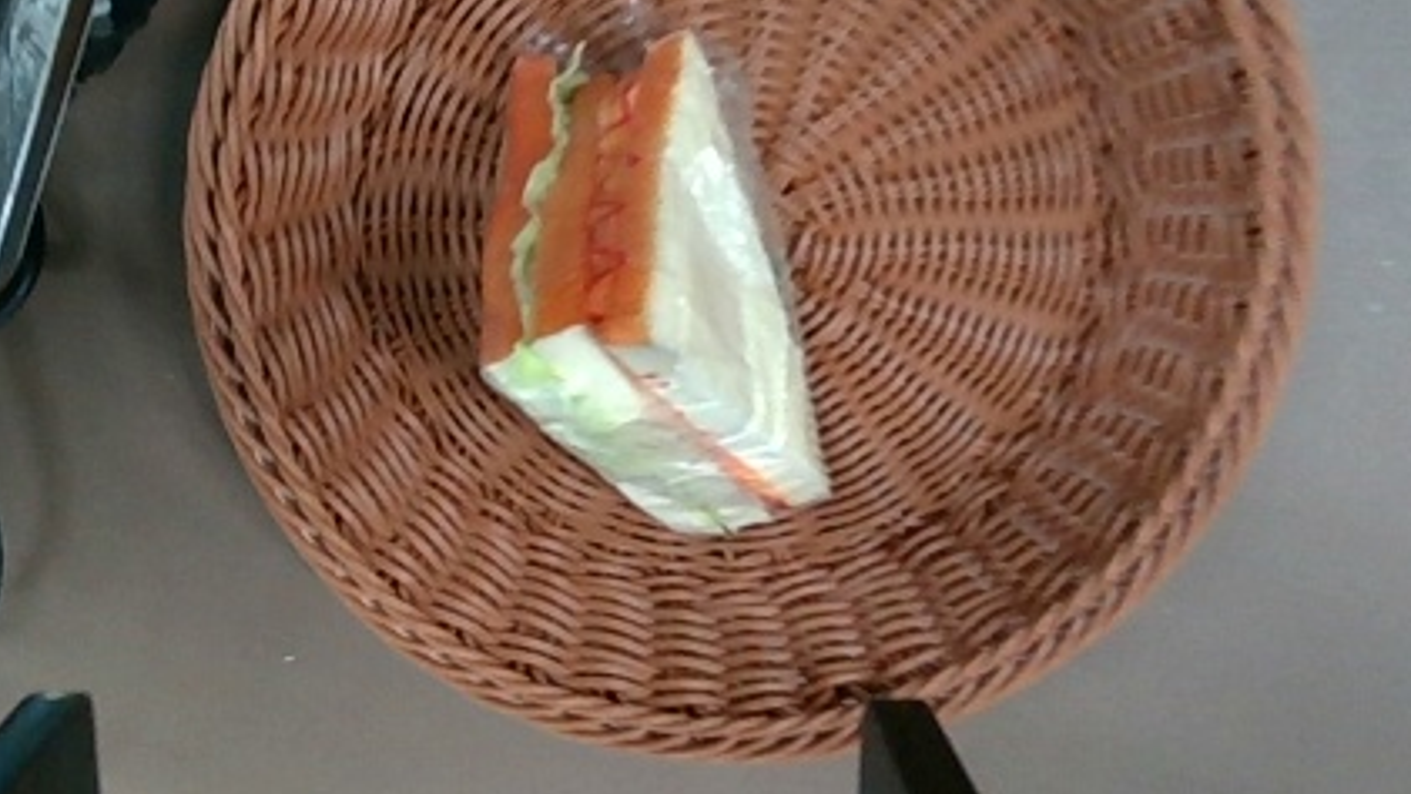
The depth of the sandwich is two hundred sixty millimetres.
The estimate for the length of the sandwich is one hundred thirty-three millimetres.
